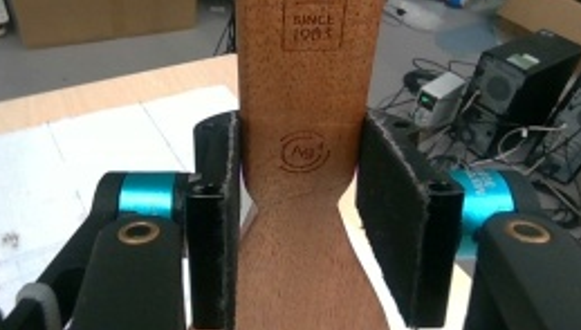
<question>Order the spot at (326, 328) and the spatula at pixel (303, 90) by distance to the camera: which is closest? Reply in plain English.</question>
<answer>In this photo, of the spot at (326, 328) and the spatula at pixel (303, 90), the one closer to the camera is the spatula at pixel (303, 90).</answer>
<question>Looking at this photo, what's the depth of the spot at (579, 52)? Reply in plain English.</question>
<answer>From the lens, the spot at (579, 52) is about 1700 millimetres away.</answer>
<question>Along the viewing direction, how far away is the spot at (404, 241)? Reply in plain English.</question>
<answer>By my estimate, the spot at (404, 241) is 82 millimetres from the camera.</answer>
<question>Where along the depth axis is the spot at (440, 194), counting from the camera? Reply in plain English.</question>
<answer>In this image, the depth of the spot at (440, 194) is roughly 73 millimetres.</answer>
<question>Give me the range from the camera to the spot at (416, 225). Reply in plain English.</question>
<answer>The spot at (416, 225) lies at roughly 77 millimetres from the camera.</answer>
<question>What's the depth to the spot at (1, 203)? Reply in plain English.</question>
<answer>In this image, the depth of the spot at (1, 203) is roughly 511 millimetres.</answer>
